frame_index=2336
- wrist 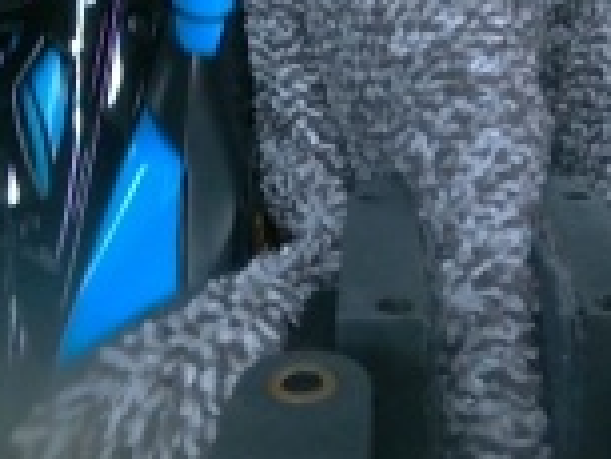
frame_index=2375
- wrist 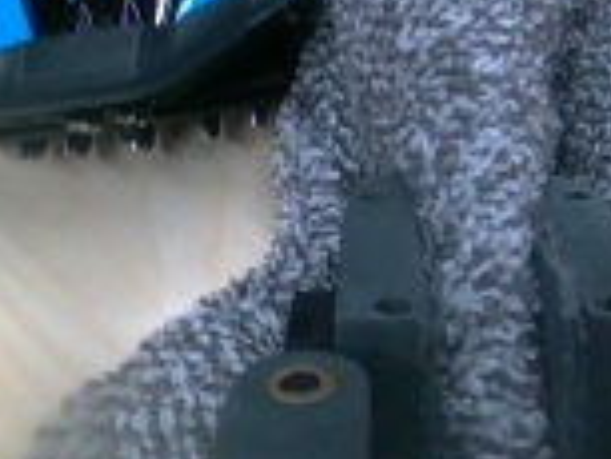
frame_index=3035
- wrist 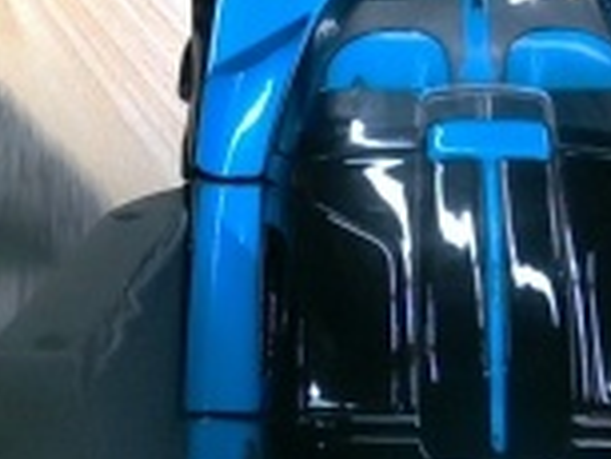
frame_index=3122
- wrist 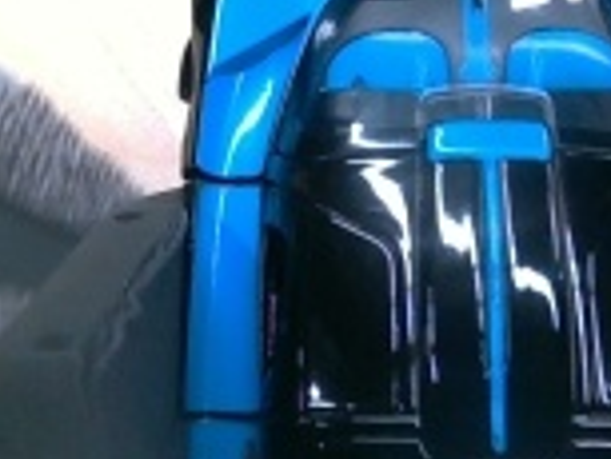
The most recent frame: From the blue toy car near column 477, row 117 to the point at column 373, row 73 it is 1.1 cm.
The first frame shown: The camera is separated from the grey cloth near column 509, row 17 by 8.3 cm.
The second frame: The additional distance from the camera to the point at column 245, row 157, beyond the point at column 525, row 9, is 5.9 cm.
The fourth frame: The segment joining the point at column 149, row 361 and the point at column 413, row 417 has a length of 2.4 cm.
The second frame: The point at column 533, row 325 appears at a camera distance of 7.3 cm.
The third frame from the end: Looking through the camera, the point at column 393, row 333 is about 6.3 cm away.
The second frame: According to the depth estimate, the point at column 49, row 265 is 14.1 cm from the camera.
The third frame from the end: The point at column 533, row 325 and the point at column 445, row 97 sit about 2.4 cm from each other.
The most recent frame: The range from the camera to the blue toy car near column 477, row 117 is 8.0 cm.
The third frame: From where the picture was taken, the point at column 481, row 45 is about 8.2 cm away.
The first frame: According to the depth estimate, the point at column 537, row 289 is 7.5 cm from the camera.
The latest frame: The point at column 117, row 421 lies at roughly 6.9 cm from the camera.
